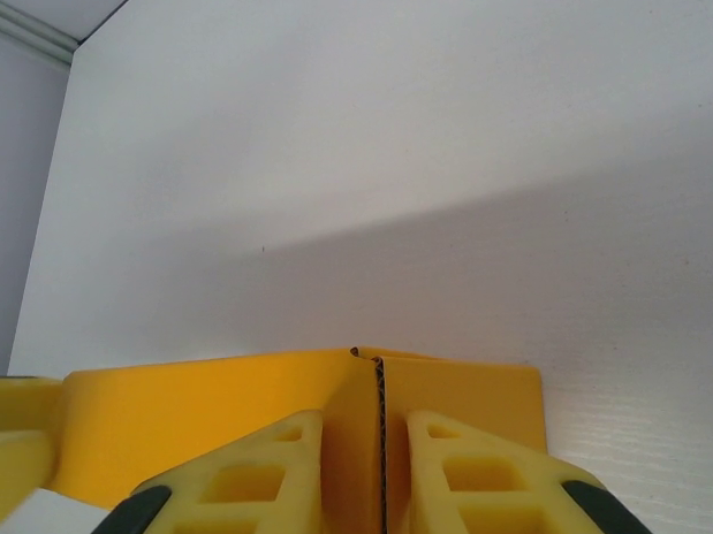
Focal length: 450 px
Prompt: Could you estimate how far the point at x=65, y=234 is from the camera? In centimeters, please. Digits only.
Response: 48.7

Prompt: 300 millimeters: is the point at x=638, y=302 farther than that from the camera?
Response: no

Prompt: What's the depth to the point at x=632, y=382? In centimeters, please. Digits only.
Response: 14.3

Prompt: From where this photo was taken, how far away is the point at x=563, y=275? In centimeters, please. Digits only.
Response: 16.3

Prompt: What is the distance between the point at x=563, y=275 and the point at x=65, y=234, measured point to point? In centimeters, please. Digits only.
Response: 51.0

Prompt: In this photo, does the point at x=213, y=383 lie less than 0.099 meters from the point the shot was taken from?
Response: no

